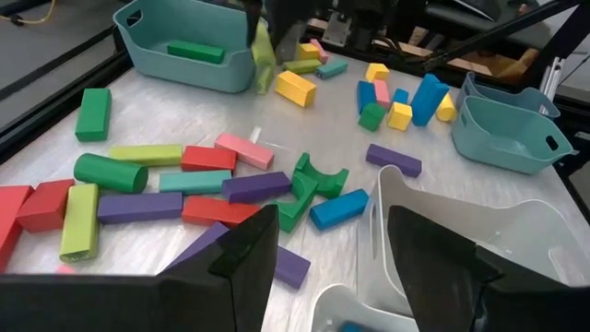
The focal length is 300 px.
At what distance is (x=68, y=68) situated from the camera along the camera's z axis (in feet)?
6.187

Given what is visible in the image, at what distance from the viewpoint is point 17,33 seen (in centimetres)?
203.8

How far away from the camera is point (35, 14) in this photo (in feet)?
7.386

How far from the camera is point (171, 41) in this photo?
1.740ft

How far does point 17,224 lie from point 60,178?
0.064 meters

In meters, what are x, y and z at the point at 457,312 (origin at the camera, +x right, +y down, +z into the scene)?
(0.035, 0.031, 0.065)

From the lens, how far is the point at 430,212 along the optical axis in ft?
1.116

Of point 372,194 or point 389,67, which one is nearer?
point 372,194

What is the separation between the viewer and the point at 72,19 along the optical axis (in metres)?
2.299

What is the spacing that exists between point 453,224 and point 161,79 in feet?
1.509

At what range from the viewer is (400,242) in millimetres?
92

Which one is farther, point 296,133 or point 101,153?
point 296,133

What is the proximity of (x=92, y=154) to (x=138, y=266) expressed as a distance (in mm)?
131

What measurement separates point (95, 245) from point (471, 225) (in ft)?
1.285

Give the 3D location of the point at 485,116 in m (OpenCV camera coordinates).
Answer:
(0.322, -0.090, 0.508)

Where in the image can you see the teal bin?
(184,51)

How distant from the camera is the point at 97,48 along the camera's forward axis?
6.879 ft
